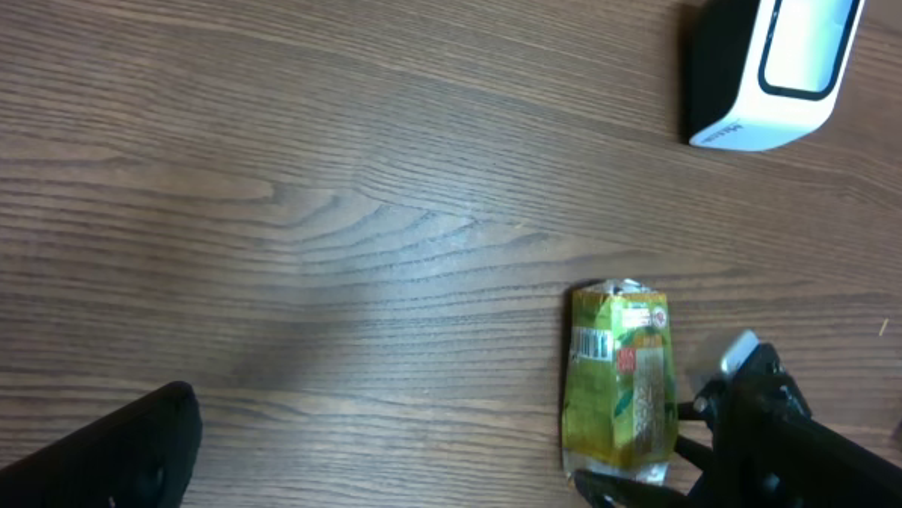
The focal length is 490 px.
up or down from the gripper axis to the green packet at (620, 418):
down
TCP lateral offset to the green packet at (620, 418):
11 centimeters right
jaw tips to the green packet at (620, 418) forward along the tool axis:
15 centimeters
